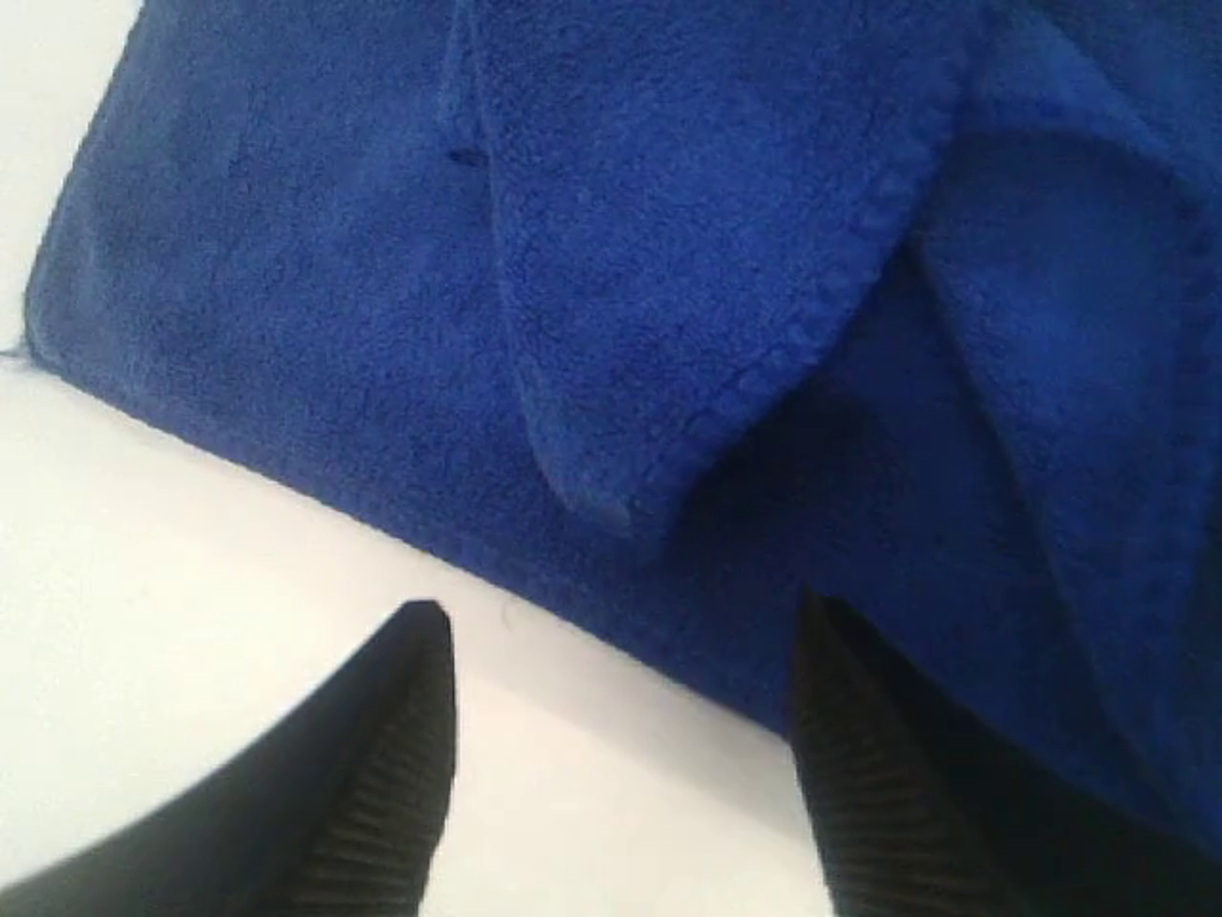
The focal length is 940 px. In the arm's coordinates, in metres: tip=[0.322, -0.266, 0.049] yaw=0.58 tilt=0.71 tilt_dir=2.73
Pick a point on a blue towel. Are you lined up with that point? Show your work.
Blue towel: pixel (684, 310)
Spot straight below the gripper: (695, 661)
Error right in the image ≈ 0.006 m
Error up in the image ≈ 0.050 m
Image right, in the arm's axes = (cos(yaw), sin(yaw)) = (cos(0.58), sin(0.58)) = (0.836, 0.548)
Image up, in the arm's axes = (-sin(yaw), cos(yaw)) = (-0.548, 0.836)
Move = error right × image right + error up × image up = 0.006 × (0.836, 0.548) + 0.050 × (-0.548, 0.836) = (-0.022, 0.045) m
New position = tip + move = (0.322, -0.266) + (-0.022, 0.045) = (0.300, -0.221) m
Length of the move = √((-0.022)² + 0.045²) = 0.050 m
Lined up (within 0.02 m)? 0.050 ≥ 0.02, so no
